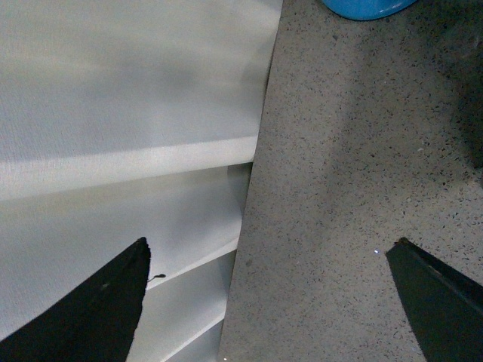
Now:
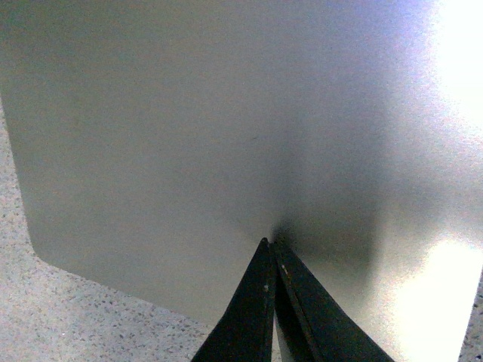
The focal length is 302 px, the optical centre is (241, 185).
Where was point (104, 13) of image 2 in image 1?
out of view
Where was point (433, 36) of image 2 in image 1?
out of view
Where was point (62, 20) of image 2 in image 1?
out of view
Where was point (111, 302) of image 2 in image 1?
out of view
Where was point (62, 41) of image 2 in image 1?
out of view
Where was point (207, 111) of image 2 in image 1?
out of view
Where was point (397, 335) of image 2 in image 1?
out of view
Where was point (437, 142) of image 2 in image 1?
out of view
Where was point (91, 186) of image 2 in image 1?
out of view
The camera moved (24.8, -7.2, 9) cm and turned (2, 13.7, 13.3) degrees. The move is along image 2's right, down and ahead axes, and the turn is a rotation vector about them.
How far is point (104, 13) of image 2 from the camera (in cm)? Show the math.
In image 1: out of view, so can't triangulate
Estimated depth: about 11.5 cm
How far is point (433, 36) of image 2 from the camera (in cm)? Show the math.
In image 1: out of view, so can't triangulate
Estimated depth: about 7.2 cm
